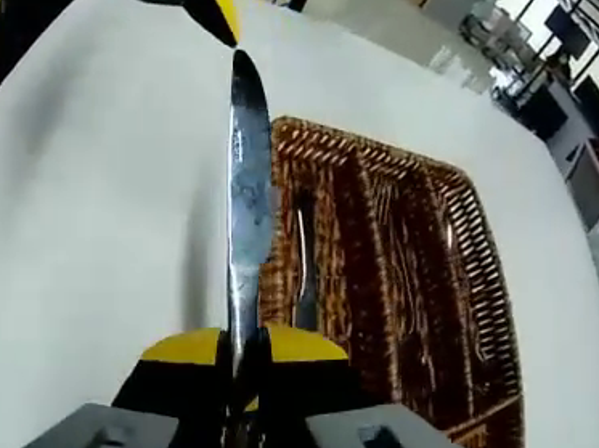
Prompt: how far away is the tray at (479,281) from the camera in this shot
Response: 0.327 metres

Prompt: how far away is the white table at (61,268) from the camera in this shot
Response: 0.183 metres

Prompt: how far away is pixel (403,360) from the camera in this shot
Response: 0.267 metres

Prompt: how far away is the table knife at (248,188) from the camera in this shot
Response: 0.126 metres

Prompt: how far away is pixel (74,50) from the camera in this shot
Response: 0.263 metres

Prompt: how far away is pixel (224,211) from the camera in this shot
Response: 0.265 metres

